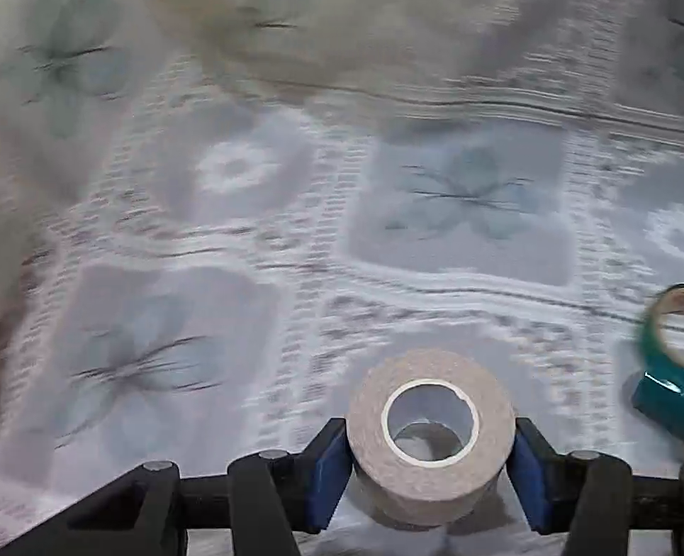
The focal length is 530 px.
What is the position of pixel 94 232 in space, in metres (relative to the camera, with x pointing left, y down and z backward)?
(0.126, -0.024, -0.247)

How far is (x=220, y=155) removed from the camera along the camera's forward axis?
0.287 meters

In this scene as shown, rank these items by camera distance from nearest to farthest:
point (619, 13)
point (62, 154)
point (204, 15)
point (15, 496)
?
point (15, 496) → point (619, 13) → point (62, 154) → point (204, 15)

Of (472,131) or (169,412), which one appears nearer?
(169,412)

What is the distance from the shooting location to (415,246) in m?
0.244

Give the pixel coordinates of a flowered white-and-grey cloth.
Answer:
(465, 201)

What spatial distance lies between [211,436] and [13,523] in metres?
0.088

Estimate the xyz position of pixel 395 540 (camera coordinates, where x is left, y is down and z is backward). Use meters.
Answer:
(-0.015, 0.086, -0.159)

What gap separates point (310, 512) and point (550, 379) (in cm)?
13.1

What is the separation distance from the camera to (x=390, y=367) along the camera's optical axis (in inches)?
5.54

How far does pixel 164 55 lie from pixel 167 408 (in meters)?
0.182

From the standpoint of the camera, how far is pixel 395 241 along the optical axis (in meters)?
0.246

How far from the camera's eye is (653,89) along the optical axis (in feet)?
0.725

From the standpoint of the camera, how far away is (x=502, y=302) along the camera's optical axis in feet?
0.727

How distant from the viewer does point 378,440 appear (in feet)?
0.422

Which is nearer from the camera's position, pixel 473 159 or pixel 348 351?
pixel 348 351

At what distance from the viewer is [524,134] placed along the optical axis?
26.9cm

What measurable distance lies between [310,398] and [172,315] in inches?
2.71
